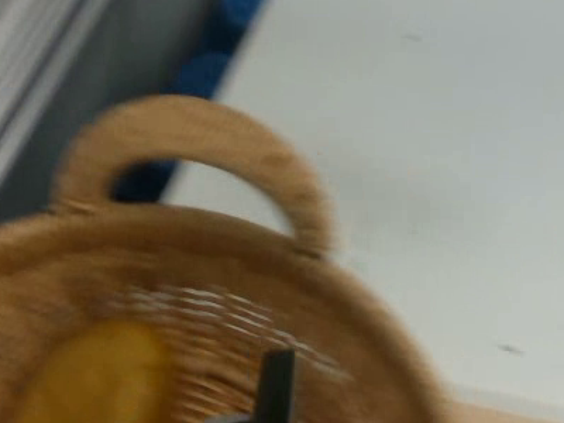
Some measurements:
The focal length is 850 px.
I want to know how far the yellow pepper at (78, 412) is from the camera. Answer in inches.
12.6 inches
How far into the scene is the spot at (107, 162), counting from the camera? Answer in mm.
306 millimeters
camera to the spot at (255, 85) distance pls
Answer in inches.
18.0 inches
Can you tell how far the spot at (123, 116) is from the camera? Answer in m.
0.300 meters
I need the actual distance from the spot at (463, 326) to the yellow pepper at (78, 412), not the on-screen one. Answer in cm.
17.4 centimeters
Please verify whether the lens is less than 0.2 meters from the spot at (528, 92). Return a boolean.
False
